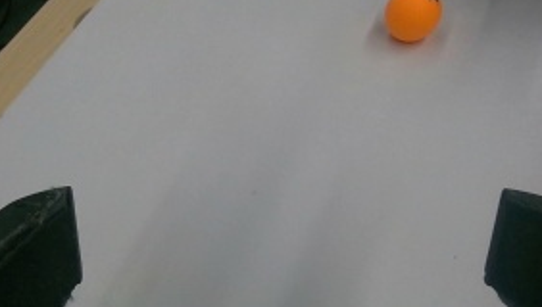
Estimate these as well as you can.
The depth at the ball near (414, 12) is 30.9 centimetres.
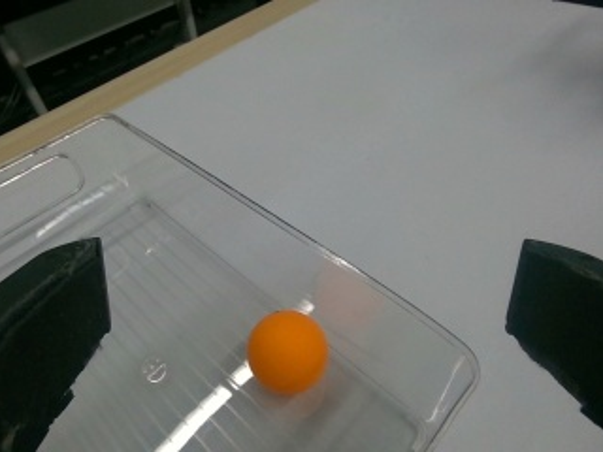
The depth at the orange ball near (289, 351) is 19.0 centimetres.
